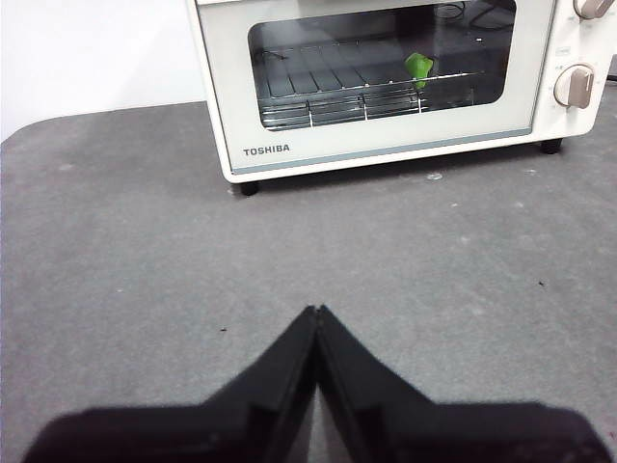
Which has the larger distance to the camera, the point at [388, 229] or the point at [139, 398]? Reply in plain English.
The point at [388, 229].
Which one's further back, the oven seen at [386, 87] or the point at [343, 391]? Reply in plain English.
The oven seen at [386, 87] is further.
What depth does the camera see the point at [335, 211] at? Reply in plain English.
Somewhere near 0.404 meters.
How far away from the viewer does the point at [146, 104] sit? Reply in plain English.
Roughly 0.725 meters from the viewpoint.
Depth of the point at [409, 285] from the viewer? Reply in plain English.
Depth: 0.312 meters.
